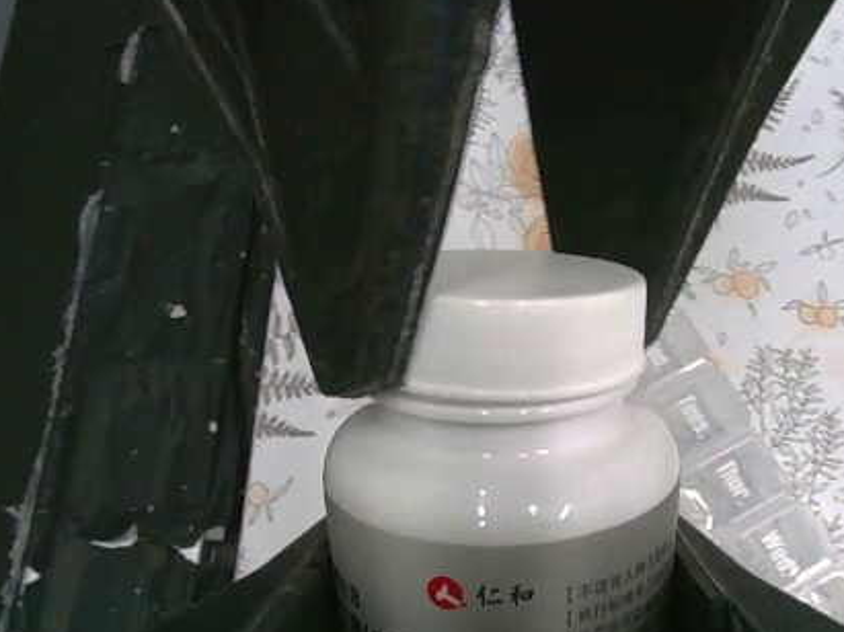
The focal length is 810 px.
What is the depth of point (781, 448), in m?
0.32
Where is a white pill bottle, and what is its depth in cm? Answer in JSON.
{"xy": [500, 620], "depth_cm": 9.8}
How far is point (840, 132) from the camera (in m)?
0.37
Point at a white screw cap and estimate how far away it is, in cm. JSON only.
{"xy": [532, 333], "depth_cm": 9.2}
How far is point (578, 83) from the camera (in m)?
0.12
